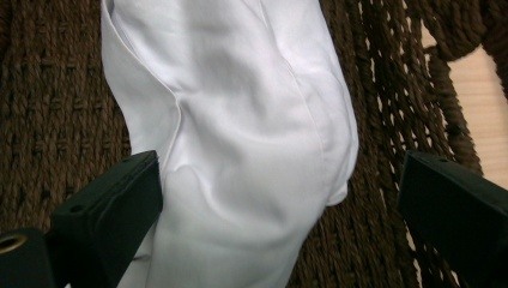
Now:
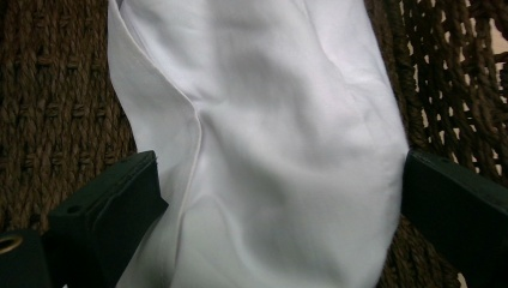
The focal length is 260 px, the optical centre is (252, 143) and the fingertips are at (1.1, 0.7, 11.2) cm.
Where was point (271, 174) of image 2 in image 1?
[232, 144]
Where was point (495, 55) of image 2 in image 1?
[424, 49]
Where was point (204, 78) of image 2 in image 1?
[182, 73]
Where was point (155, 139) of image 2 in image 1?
[143, 125]
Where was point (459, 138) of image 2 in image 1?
[403, 119]
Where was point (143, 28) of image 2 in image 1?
[131, 32]
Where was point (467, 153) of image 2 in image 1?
[408, 130]
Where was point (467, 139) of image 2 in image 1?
[408, 119]
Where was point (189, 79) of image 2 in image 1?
[171, 74]
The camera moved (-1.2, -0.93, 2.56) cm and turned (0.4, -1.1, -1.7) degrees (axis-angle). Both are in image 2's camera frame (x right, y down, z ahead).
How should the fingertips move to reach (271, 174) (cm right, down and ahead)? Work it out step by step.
Same point in image 1: (232, 144)
Lens distortion: small
Corrected for the turn = (232, 144) rotated by (-0.4, 1.1, 1.7) degrees = (237, 145)
Shift in x = 237 - 271 = -34 px
Pixels from centre = 237 - 252 = -15 px
Depth = (focal length * move right - pixels from centre * move ahead) / shift = (260 * (-1.2) - (-15) * 2.56) / (-34) = (-312 - (-38.4)) / (-34) = -273.6 / (-34) = 8.0 cm
Right of the camera = (x - centre x) * depth / focal length = (271 - 252) * 8.0 / 260 = 0.6 cm
Down from the camera = (y - centre y) * depth / focal length = (174 - 143) * 8.0 / 260 = 1.0 cm
Offset = (right, down, depth) - fingertips = (0.6, 1.0, 8.0) - (1.1, 0.7, 11.2) = (-0.5, 0.3, -3.2) cm
Is that point where the fingertips would close? maybe
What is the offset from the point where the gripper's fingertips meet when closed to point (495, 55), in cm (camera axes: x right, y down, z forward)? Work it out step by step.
Same point in image 1: (424, 49)
Lens distortion: small
Corrected for the turn = (424, 49) rotated by (-0.4, 1.1, 1.7) degrees = (434, 55)
Shift in x = 434 - 495 = -61 px
Pixels from centre = 434 - 252 = 182 px
Depth = (focal length * move right - pixels from centre * move ahead) / shift = (260 * (-1.2) - 182 * 2.56) / (-61) = (-312 - 465.92) / (-61) = -777.92 / (-61) = 12.8 cm
Right of the camera = (x - centre x) * depth / focal length = (495 - 252) * 12.8 / 260 = 12.0 cm
Down from the camera = (y - centre y) * depth / focal length = (55 - 143) * 12.8 / 260 = -4.3 cm
Offset = (right, down, depth) - fingertips = (12.0, -4.3, 12.8) - (1.1, 0.7, 11.2) = (10.9, -5.0, 1.6) cm
Is that point where the fingertips would close? no
